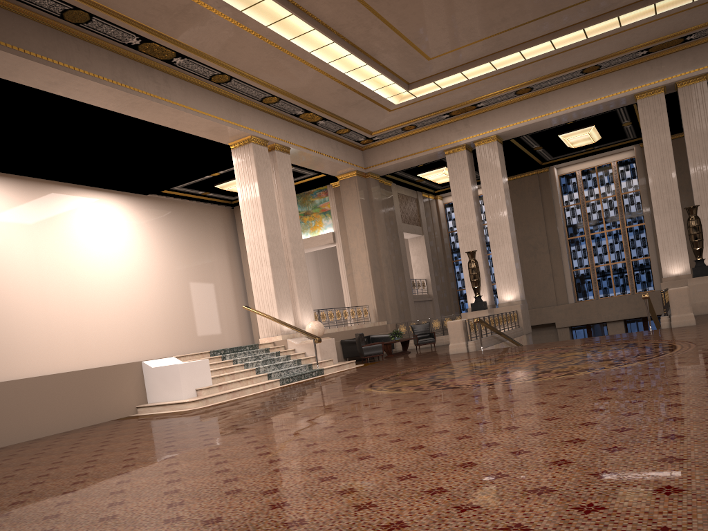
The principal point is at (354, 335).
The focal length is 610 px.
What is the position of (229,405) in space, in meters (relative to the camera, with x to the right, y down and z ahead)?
(-2.11, 1.18, 10.28)

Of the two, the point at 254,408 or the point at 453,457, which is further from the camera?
the point at 254,408

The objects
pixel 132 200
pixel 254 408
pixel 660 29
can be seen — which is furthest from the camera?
pixel 132 200

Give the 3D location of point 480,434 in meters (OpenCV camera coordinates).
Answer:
(0.97, 0.76, 4.68)

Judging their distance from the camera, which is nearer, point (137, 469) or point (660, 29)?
point (137, 469)

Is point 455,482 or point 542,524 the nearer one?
point 542,524

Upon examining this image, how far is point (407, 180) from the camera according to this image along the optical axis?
2425 centimetres

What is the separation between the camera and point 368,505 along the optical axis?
129 inches

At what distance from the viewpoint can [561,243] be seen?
82.1 ft

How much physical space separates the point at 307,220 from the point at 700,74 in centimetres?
1312

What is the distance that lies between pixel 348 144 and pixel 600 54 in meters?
8.01

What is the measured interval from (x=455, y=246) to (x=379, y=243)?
24.2ft

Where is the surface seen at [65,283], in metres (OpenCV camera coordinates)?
(-8.05, -1.44, 16.99)

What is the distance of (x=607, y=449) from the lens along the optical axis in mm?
3657

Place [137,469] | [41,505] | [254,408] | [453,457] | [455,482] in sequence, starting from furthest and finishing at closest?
[254,408] > [137,469] > [41,505] > [453,457] > [455,482]

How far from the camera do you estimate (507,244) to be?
63.5ft

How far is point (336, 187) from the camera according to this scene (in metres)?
22.1

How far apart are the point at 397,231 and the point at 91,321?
11.5 m

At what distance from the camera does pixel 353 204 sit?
2105cm

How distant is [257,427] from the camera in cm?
699

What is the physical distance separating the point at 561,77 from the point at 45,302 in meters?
15.8

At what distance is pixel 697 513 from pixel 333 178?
20.1m

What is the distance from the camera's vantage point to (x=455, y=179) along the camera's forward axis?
19977 millimetres
